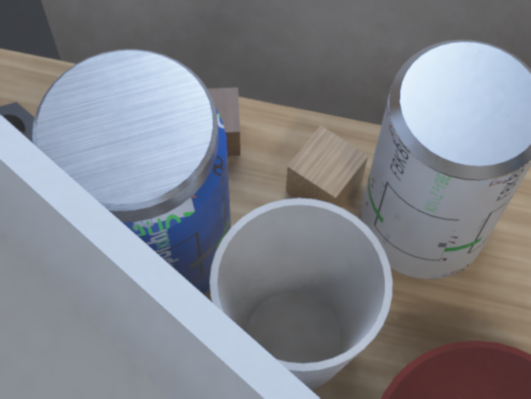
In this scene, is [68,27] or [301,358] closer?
[301,358]

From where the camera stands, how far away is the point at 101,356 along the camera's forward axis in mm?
454

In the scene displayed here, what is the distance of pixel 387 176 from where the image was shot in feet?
1.338

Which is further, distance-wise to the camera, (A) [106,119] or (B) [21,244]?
(B) [21,244]

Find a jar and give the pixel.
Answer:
[144, 151]

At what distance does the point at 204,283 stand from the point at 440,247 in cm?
11.4

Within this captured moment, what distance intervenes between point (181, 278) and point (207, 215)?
0.100 m

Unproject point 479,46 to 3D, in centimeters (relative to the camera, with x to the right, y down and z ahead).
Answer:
(8.9, -6.4, 39.0)

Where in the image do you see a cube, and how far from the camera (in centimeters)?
(326, 169), 46.9 centimeters

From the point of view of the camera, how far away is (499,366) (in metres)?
0.429

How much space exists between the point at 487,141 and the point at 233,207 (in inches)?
6.39

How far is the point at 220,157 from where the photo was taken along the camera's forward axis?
38.5cm

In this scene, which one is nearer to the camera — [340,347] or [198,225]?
[198,225]

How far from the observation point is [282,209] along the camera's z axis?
1.316 feet

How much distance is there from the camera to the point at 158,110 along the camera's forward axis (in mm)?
373

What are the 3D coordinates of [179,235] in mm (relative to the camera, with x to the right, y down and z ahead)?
(-36, 15, 386)

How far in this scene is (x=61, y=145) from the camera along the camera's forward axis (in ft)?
1.202

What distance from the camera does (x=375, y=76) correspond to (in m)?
1.045

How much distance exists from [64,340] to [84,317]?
1.5cm
